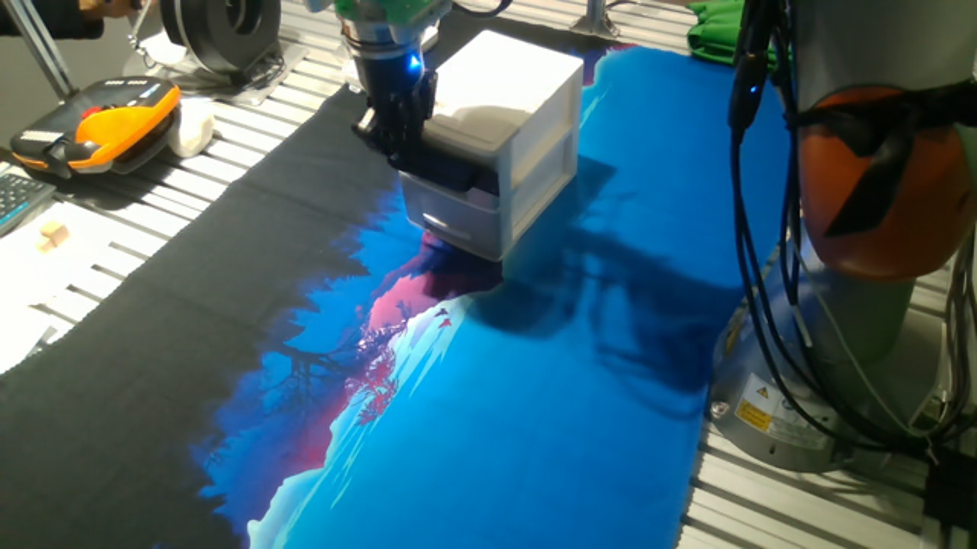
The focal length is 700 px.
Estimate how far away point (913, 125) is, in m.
0.457
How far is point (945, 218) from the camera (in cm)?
46.9
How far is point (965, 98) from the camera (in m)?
0.446
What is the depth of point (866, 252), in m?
0.500
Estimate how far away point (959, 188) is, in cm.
46.2
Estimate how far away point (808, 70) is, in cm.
49.8
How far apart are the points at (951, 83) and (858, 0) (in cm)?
7.8
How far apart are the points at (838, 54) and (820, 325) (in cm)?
27.7
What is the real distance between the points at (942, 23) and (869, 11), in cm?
4.2
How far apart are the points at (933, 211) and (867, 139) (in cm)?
6.4
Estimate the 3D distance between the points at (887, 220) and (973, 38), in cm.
12.2
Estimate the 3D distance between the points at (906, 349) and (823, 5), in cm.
34.6
